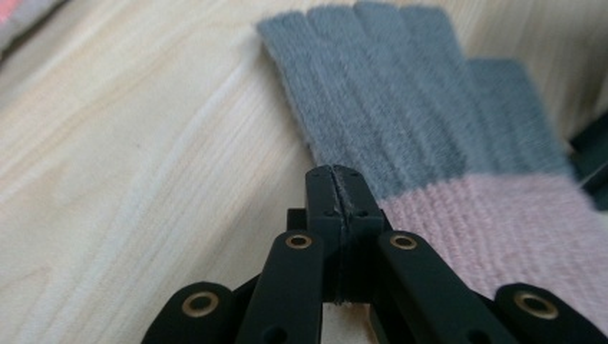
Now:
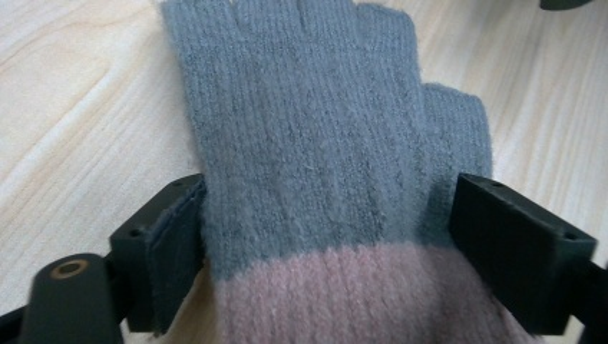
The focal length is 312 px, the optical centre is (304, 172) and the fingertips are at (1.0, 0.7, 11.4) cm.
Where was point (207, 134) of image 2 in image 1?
[313, 117]
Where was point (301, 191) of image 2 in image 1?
[399, 149]
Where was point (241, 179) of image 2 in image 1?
[353, 147]
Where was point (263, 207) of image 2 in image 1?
[375, 164]
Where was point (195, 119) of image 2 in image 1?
[302, 108]
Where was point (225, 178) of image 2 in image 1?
[337, 148]
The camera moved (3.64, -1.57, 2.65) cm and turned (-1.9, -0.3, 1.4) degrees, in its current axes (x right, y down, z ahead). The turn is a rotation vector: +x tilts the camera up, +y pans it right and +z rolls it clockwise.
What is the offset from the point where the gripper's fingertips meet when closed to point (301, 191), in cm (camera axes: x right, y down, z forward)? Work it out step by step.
Match in image 1: (399, 149)
Lens distortion: small
Without the rotation = (399, 149) rotated by (1.9, 0.3, -1.4) degrees = (400, 136)
Shift in x = 400 - 301 = 99 px
Pixels from centre = 400 - 304 = 96 px
Depth = (focal length * move right - pixels from centre * move ahead) / shift = (312 * 3.64 - 96 * 2.65) / 99 = (1135.68 - 254.4) / 99 = 881.28 / 99 = 8.9 cm
Right of the camera = (x - centre x) * depth / focal length = (301 - 304) * 8.9 / 312 = -0.1 cm
Down from the camera = (y - centre y) * depth / focal length = (191 - 172) * 8.9 / 312 = 0.5 cm
Offset = (right, down, depth) - fingertips = (-0.1, 0.5, 8.9) - (1.0, 0.7, 11.4) = (-1.1, -0.2, -2.5) cm
If I closed now, would that point be between the fingertips? yes
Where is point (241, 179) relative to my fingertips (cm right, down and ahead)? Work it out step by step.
Match in image 1: (353, 147)
Lens distortion: small
Without the rotation = (353, 147) rotated by (1.9, 0.3, -1.4) degrees = (354, 135)
Shift in x = 354 - 241 = 113 px
Pixels from centre = 354 - 304 = 50 px
Depth = (focal length * move right - pixels from centre * move ahead) / shift = (312 * 3.64 - 50 * 2.65) / 113 = (1135.68 - 132.5) / 113 = 1003.18 / 113 = 8.9 cm
Right of the camera = (x - centre x) * depth / focal length = (241 - 304) * 8.9 / 312 = -1.8 cm
Down from the camera = (y - centre y) * depth / focal length = (179 - 172) * 8.9 / 312 = 0.2 cm
Offset = (right, down, depth) - fingertips = (-1.8, 0.2, 8.9) - (1.0, 0.7, 11.4) = (-2.8, -0.5, -2.5) cm
If I closed now, would that point be between the fingertips? maybe
